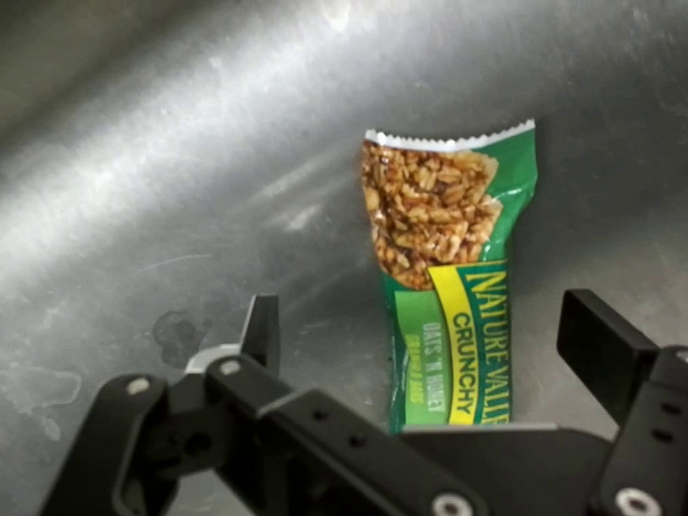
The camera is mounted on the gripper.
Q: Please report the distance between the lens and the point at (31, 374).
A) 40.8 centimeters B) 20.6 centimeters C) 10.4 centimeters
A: B
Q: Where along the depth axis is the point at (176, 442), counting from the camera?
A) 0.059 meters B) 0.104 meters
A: B
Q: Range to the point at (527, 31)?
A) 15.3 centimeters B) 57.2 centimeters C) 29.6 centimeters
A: A
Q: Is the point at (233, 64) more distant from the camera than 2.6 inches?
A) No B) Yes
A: B
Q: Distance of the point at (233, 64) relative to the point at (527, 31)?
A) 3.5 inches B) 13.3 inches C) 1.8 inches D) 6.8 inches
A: A
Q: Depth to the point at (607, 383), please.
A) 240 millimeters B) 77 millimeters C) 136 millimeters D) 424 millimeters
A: C
